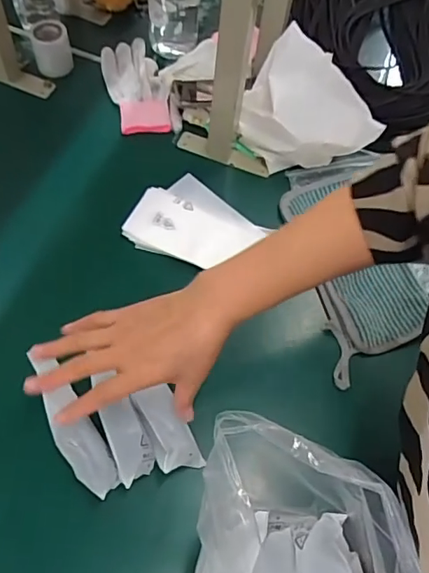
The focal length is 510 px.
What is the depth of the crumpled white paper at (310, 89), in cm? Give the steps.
Opposite edges: (287, 26), (373, 142)
True span ≈ 17.7 cm
Apparent span = √((373 - 287)² + (142 - 26)²) = 144 px
Distance from the camera = focal length × true span / apparent span = 510 × 17.7 / 144 = 62.7 cm
